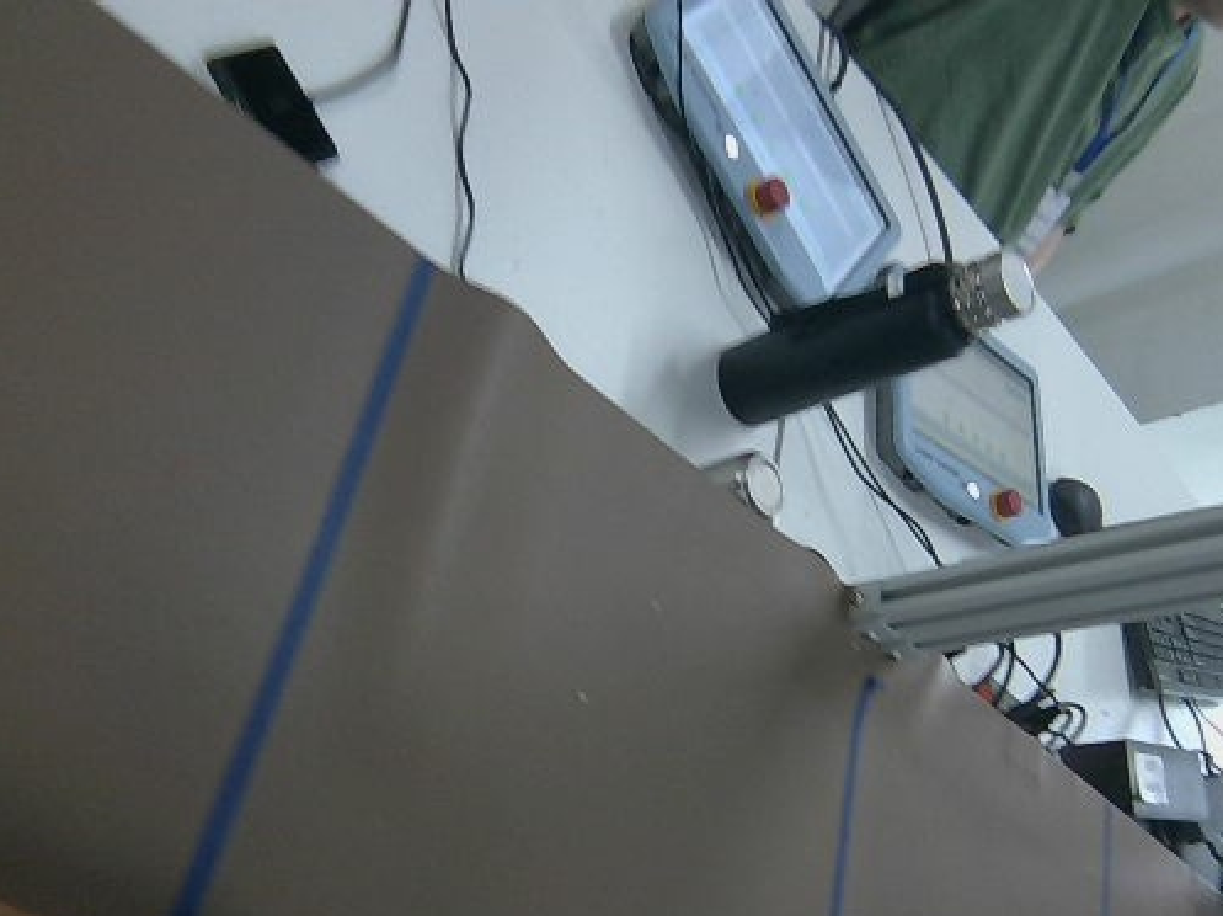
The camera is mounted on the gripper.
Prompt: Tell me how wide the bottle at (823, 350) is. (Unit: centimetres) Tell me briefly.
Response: About 6.1 centimeters across.

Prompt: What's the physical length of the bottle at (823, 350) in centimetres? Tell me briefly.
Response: Around 22.9 centimeters long.

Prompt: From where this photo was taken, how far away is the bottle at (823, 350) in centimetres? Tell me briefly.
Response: Estimated at 82.5 centimeters.

